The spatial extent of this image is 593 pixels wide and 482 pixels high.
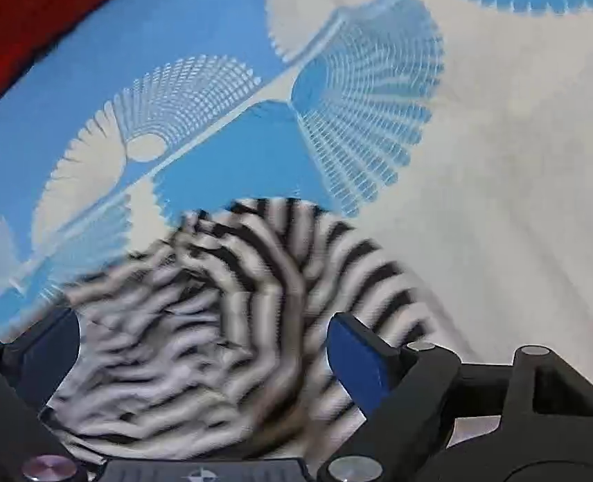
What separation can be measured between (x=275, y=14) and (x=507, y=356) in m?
0.371

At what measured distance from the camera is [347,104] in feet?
1.164

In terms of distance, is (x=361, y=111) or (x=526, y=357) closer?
(x=526, y=357)

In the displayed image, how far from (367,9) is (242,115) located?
0.451 feet

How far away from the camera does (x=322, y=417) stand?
25.1 centimetres

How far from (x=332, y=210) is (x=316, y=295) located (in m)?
0.058

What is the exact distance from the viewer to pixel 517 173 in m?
0.268

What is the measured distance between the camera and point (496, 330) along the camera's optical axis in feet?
0.775

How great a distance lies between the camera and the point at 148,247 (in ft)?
1.232

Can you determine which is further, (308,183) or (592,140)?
(308,183)

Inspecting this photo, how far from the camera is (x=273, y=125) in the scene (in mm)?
385

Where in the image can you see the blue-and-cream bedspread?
(555, 149)

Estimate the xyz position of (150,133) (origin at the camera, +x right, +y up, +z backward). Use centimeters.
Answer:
(-13.6, 10.1, -46.8)

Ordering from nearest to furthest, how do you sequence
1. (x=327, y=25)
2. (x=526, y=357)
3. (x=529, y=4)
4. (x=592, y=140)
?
1. (x=526, y=357)
2. (x=592, y=140)
3. (x=529, y=4)
4. (x=327, y=25)

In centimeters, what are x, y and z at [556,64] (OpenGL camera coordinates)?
(16.7, 10.5, -28.4)

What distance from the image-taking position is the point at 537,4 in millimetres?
312

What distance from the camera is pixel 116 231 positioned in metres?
0.418

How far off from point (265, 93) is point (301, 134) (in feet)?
0.228

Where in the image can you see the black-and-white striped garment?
(230, 329)
